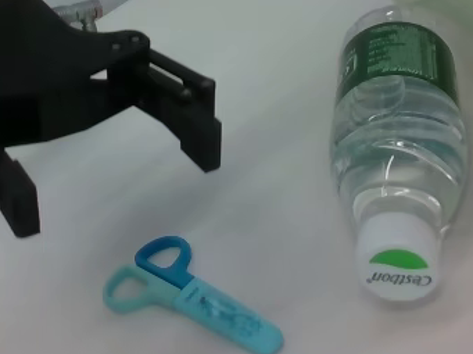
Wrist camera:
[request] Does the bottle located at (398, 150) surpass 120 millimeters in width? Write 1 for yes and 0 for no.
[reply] 0
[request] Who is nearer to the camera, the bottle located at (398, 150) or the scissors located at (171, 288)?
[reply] bottle
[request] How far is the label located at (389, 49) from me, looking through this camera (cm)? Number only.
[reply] 40.6
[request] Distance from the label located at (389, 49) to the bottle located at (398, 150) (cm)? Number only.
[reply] 7.2
